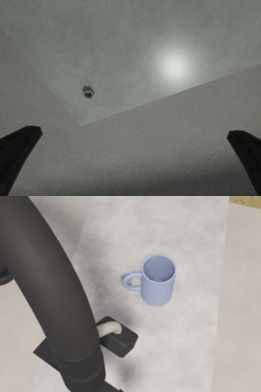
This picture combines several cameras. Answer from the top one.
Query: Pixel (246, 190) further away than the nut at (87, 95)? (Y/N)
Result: Y.
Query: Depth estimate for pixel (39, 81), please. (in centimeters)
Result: 22.6 cm.
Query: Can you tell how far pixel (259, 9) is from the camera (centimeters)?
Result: 17.7 cm.
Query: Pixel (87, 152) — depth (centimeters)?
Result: 30.5 cm.
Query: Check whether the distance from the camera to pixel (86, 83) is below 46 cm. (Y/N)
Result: Y.
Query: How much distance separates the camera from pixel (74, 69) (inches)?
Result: 8.5 in.
